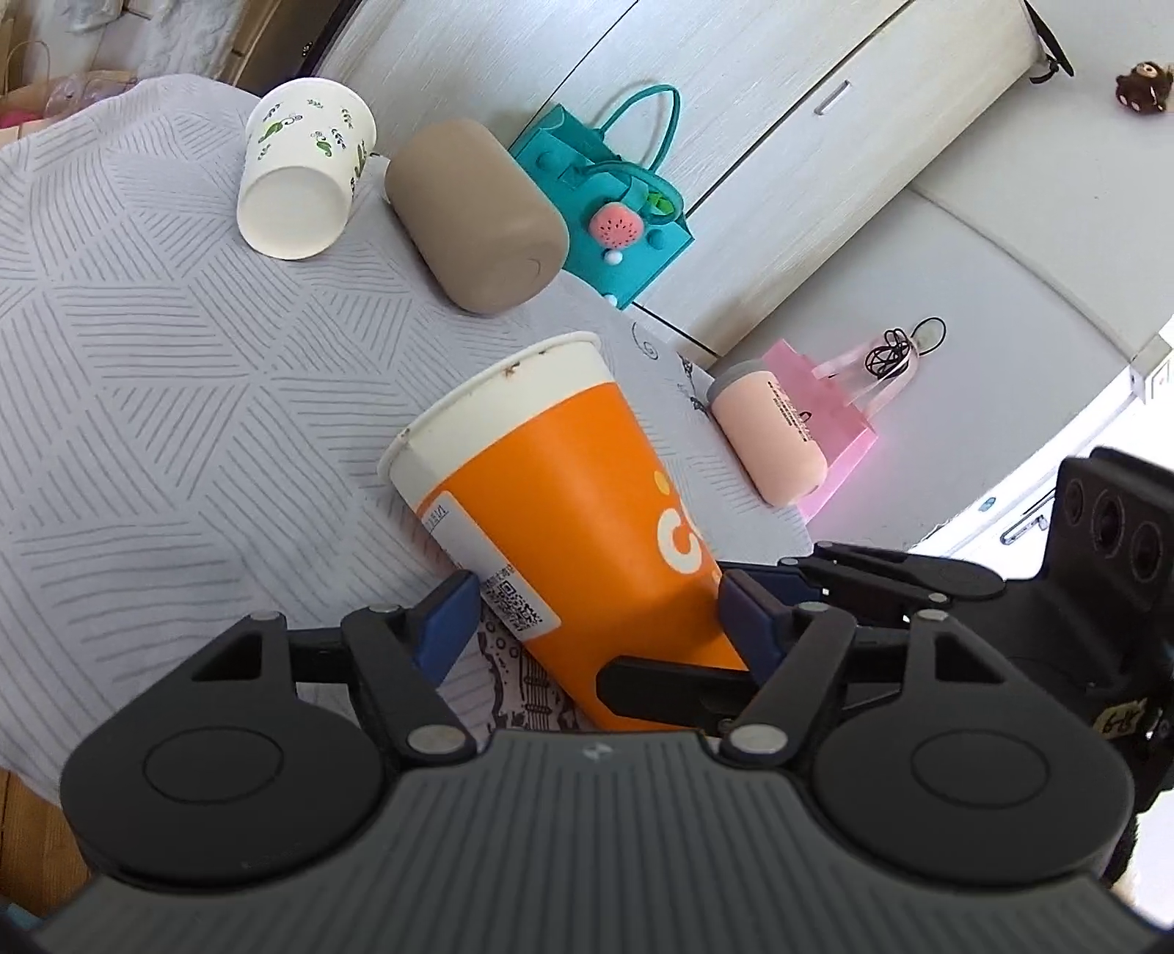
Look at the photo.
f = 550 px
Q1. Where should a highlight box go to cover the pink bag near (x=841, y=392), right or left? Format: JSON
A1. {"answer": "right"}

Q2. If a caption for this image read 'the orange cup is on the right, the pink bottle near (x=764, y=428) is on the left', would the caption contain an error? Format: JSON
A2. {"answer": "yes"}

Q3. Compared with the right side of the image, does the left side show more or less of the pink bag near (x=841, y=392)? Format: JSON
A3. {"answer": "less"}

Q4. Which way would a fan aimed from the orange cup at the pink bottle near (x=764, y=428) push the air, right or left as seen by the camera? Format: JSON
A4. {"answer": "right"}

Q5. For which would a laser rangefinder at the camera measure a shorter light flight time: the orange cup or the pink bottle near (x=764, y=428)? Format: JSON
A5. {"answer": "the orange cup"}

